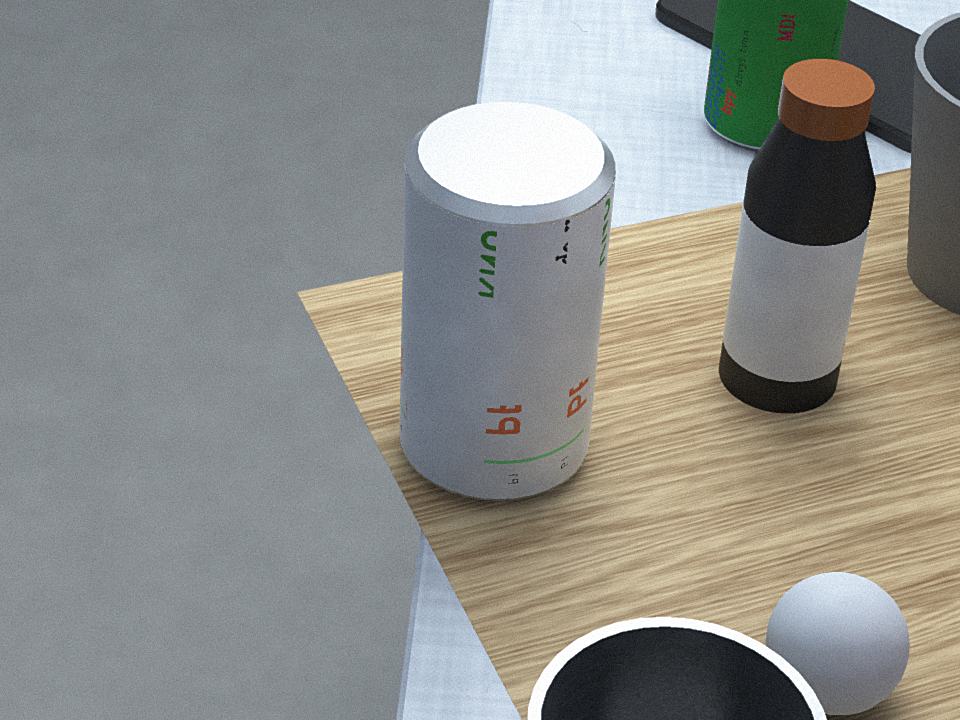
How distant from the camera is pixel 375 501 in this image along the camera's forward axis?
65.62 inches

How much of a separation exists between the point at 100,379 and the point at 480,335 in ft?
3.909

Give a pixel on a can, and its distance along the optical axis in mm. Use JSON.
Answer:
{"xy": [502, 297], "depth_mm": 620}

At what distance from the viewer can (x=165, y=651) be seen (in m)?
1.529

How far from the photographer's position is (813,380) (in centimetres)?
71.4

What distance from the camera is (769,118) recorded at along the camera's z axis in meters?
0.838

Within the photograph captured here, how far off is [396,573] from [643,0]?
750mm

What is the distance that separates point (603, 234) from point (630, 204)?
0.642ft

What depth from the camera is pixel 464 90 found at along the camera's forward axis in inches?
85.43

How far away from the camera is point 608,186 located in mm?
618

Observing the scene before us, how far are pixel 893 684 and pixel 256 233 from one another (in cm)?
141.6

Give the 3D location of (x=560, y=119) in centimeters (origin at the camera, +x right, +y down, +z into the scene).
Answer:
(2.6, -7.7, 64.0)

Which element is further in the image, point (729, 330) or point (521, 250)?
point (729, 330)

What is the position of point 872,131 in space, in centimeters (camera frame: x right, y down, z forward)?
(16.9, -9.8, 86.5)

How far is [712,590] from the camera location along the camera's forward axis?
0.651m

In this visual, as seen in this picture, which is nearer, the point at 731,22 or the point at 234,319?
the point at 731,22

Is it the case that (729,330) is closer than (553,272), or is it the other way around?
(553,272)

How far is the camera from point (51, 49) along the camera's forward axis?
220.1 centimetres
